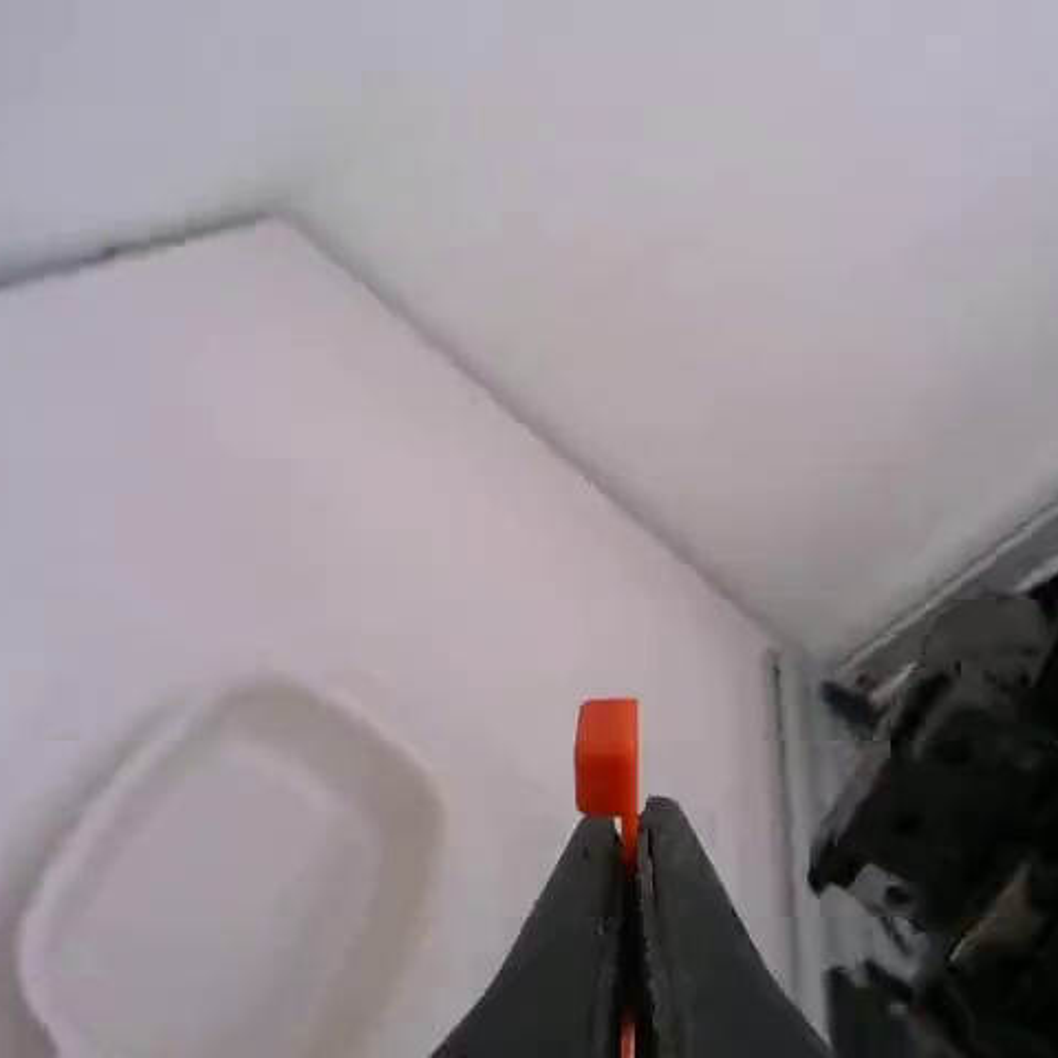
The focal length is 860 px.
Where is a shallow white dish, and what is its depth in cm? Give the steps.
Pixel: (228, 904)
Edge pixels: (47, 868), (435, 868)
Size in the image = 435 − 47 = 388 px
Real size ≈ 16.5 cm
Distance from the camera = focal length × real size ÷ size in the image = 860 × 16.5 ÷ 388 = 36.6 cm
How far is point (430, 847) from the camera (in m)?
0.421
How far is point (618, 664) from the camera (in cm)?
72.9
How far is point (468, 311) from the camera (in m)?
0.882
